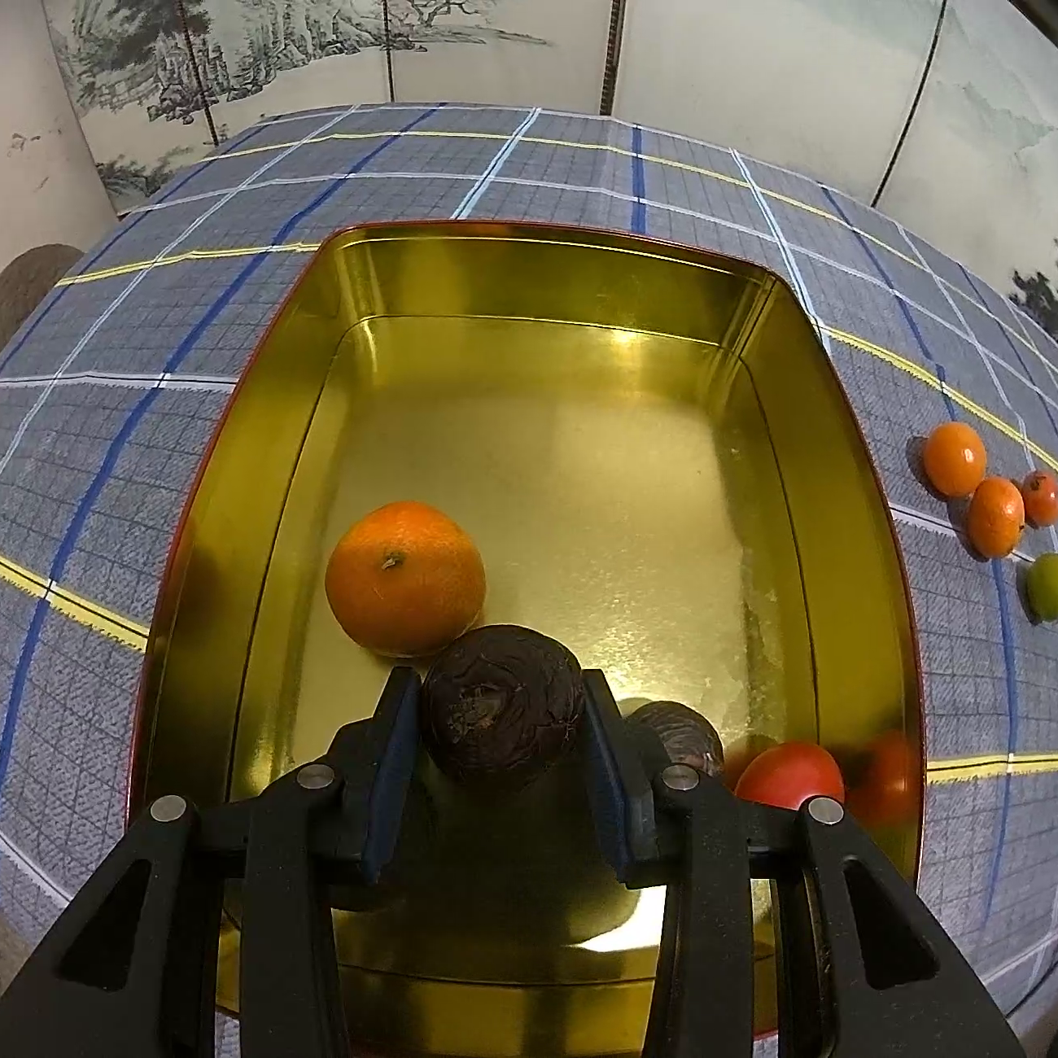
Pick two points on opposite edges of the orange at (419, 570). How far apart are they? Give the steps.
True span ≈ 3.9 cm
Edges: (341, 627), (468, 535)
Apparent span = √((468 - 341)² + (627 - 535)²) = 157 px
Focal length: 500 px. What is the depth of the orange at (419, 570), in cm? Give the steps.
Distance from the camera = focal length · true span / apparent span = 500 · 3.9 / 157 = 12.4 cm
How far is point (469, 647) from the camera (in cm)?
11.3
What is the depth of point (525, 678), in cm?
10.5
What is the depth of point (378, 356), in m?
0.185
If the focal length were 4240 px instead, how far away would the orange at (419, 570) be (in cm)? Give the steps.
Distance from the camera = focal length · true span / apparent span = 4240 · 3.9 / 157 = 105.3 cm
